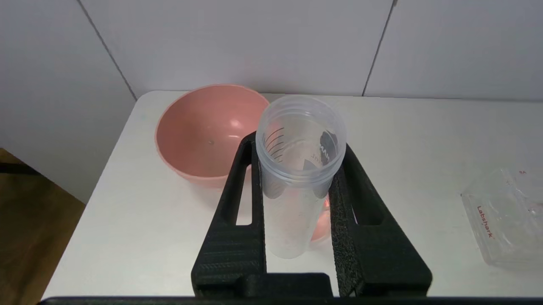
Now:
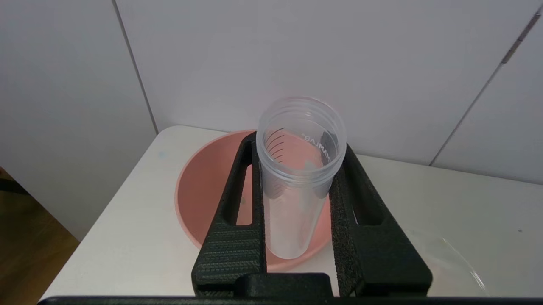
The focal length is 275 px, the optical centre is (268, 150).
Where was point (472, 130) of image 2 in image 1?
[386, 63]
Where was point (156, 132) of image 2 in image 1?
[134, 98]
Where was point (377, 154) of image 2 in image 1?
[319, 93]
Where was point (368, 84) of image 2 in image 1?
[296, 36]
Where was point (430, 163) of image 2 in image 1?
[362, 95]
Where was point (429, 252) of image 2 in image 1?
hidden
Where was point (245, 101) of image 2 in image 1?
[203, 63]
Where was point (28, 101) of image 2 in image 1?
[19, 86]
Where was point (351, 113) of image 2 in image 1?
[290, 61]
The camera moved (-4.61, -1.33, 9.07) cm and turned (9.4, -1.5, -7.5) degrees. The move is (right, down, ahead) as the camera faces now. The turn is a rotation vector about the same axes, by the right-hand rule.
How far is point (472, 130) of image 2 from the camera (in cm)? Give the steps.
In image 1: (386, 63)
Lens distortion: small
Without the rotation = (386, 63) rotated by (-9.4, 1.5, 7.5) degrees = (398, 126)
Disparity in x = 398 - 472 = -74 px
Pixels from centre = 398 - 268 = 130 px
Depth = (focal length · move right - pixels from centre · move ahead) / disparity = (275 · (-4.61) - 130 · 9.07) / (-74) = (-1267.75 - 1179.1) / (-74) = -2446.85 / (-74) = 33.1 cm
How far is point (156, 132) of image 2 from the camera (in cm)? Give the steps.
In image 1: (134, 98)
Lens distortion: small
Without the rotation = (134, 98) rotated by (-9.4, 1.5, 7.5) degrees = (150, 128)
Disparity in x = 150 - 156 = -6 px, too small to triangulate
Depth by eye ≈ 42.2 cm
